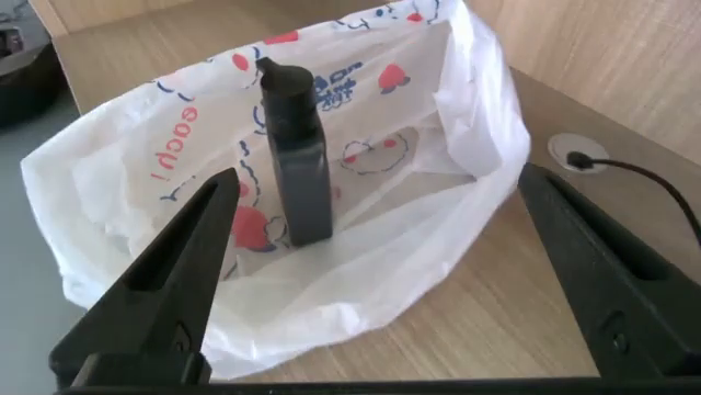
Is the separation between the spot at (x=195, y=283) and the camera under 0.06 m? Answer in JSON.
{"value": false}

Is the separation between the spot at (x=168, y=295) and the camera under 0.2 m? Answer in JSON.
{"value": true}

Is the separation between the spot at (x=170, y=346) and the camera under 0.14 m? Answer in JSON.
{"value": true}

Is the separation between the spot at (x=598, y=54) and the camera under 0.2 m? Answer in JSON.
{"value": false}

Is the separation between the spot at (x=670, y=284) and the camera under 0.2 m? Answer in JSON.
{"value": true}

